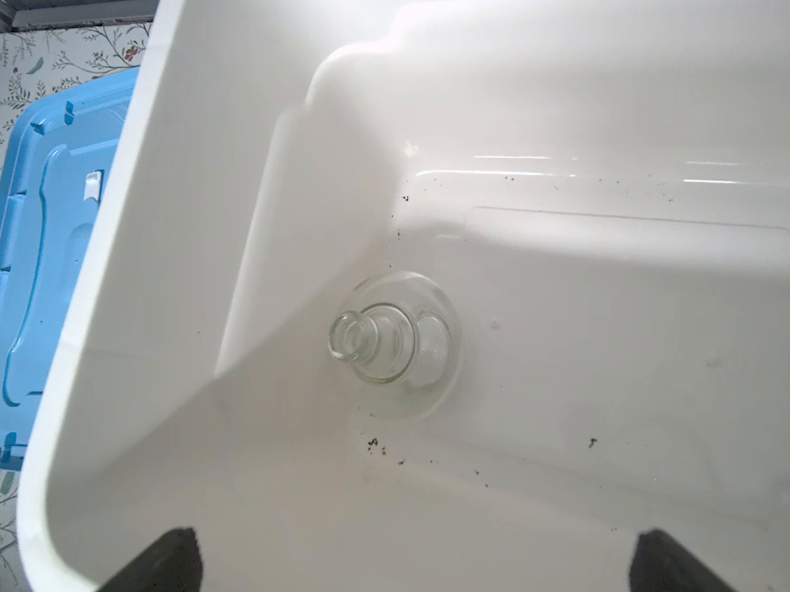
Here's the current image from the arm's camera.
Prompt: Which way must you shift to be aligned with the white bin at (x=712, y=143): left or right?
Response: Right

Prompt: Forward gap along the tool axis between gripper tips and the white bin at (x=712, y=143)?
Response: 176 millimeters

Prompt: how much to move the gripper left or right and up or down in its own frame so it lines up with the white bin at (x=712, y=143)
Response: 155 millimeters right and 52 millimeters up

